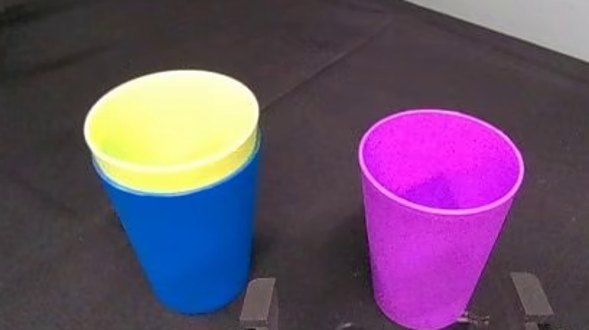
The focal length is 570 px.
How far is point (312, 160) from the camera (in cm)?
34.2
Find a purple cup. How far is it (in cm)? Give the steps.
Pixel: (442, 173)
Edge pixels: (435, 110), (457, 317)
Size in the image = √((457 − 435)² + (317 − 110)²) = 208 px
Physical size ≈ 9.0 cm
Distance from the camera = focal length × physical size / size in the image = 570 × 9.0 / 208 = 24.7 cm
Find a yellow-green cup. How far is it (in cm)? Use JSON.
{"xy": [169, 133], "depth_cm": 24.8}
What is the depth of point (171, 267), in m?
0.225
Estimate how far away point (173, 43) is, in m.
0.446
